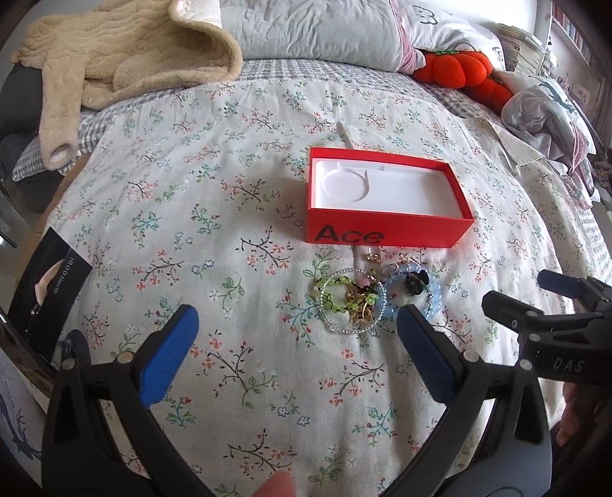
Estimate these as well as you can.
**Question:** distance camera the surface at (x=289, y=379)
(A) 171 millimetres (B) 62 millimetres (C) 103 millimetres
**Answer:** A

**Question:** Which is further off, the surface at (x=218, y=381) or the surface at (x=401, y=105)?
(A) the surface at (x=218, y=381) (B) the surface at (x=401, y=105)
**Answer:** B

**Question:** What depth would a depth sensor at the camera report for the surface at (x=233, y=66)?
(A) 392 millimetres (B) 194 millimetres
**Answer:** A

**Question:** Tell me the distance from the viewpoint to the surface at (x=103, y=146).
(A) 383 millimetres (B) 115 millimetres (C) 172 millimetres (D) 257 millimetres
**Answer:** A

